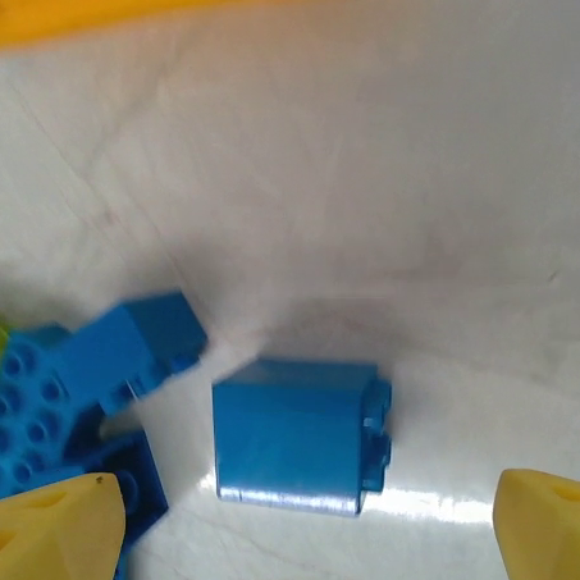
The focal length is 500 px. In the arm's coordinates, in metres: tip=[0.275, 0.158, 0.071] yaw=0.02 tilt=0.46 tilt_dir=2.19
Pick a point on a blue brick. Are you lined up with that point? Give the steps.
Blue brick: pixel (300, 438)
Where the gripper would land: (338, 445)
Gap right in the image ~ -0.009 m
Gap up in the image ~ 0.000 m
Image right, in the arm's axes = (cos(yaw), sin(yaw)) = (cos(0.02), sin(0.02)) = (1.000, 0.020)
Image up, in the arm's axes = (-sin(yaw), cos(yaw)) = (-0.020, 1.000)
Move = gap right * image right + gap up * image up = -0.009 * (1.000, 0.020) + 0.000 * (-0.020, 1.000) = (-0.009, 0.000) m
Goal = tip + move = (0.275, 0.158) + (-0.009, 0.000) = (0.266, 0.158) m
Distance to move = sqrt((-0.009)**2 + 0.000**2) = 0.009 m
Lined up (within 0.02 m)? 0.009 < 0.02, so yes
